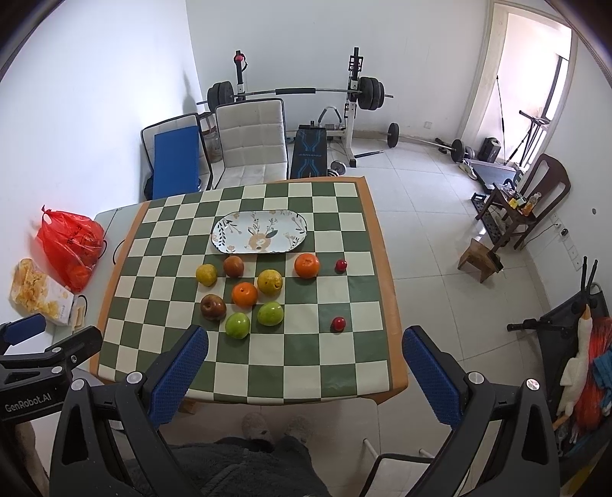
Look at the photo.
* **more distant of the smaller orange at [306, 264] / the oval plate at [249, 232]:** the oval plate
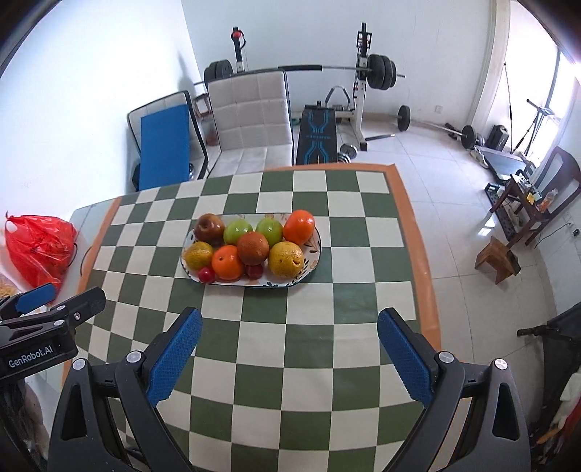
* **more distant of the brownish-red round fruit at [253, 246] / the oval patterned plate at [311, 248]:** the oval patterned plate
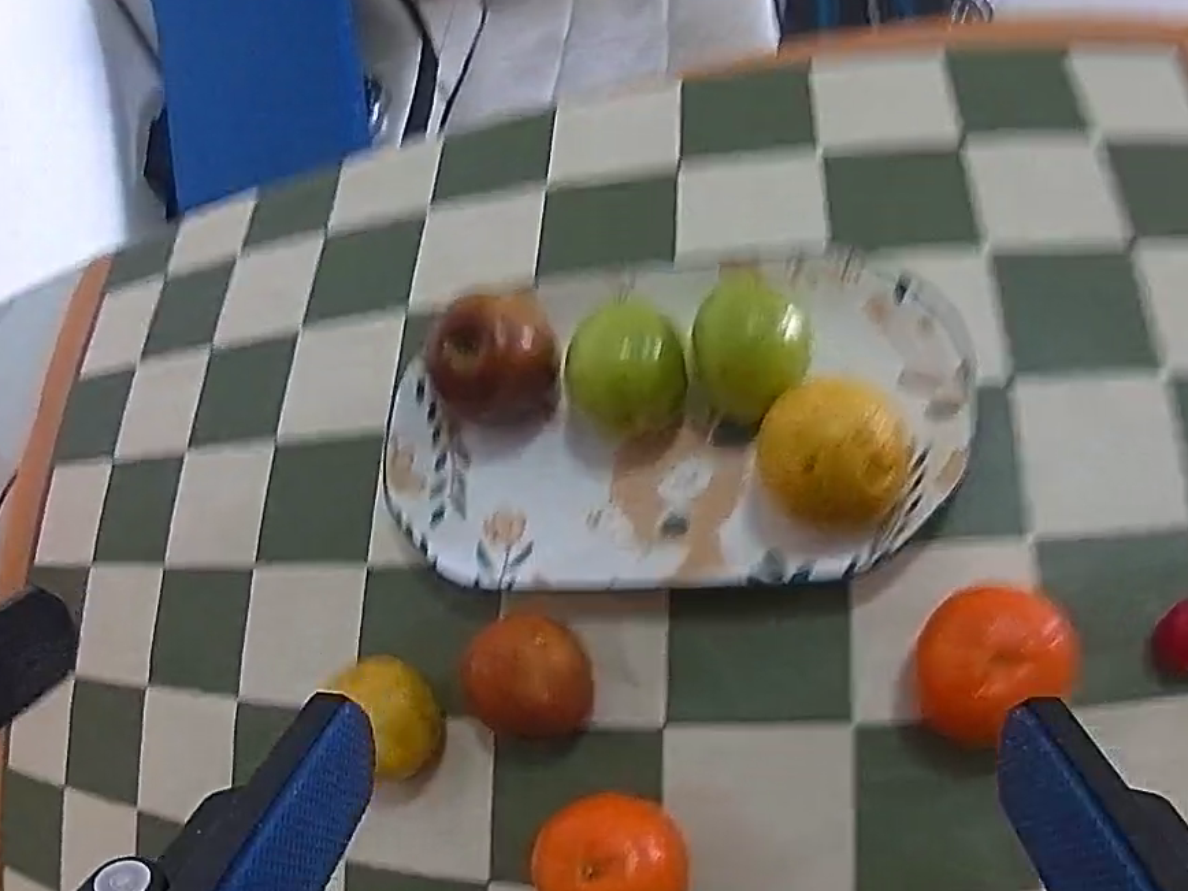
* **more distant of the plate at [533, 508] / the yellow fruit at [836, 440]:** the plate
